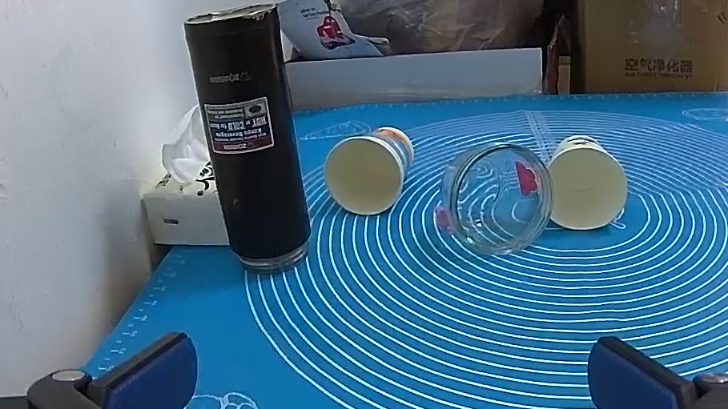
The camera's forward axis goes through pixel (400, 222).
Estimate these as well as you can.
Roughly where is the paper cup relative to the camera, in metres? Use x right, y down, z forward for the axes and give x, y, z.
(-0.024, -0.021, 0.508)
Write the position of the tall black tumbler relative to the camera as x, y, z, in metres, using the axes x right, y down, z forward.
(-0.101, -0.038, 0.398)
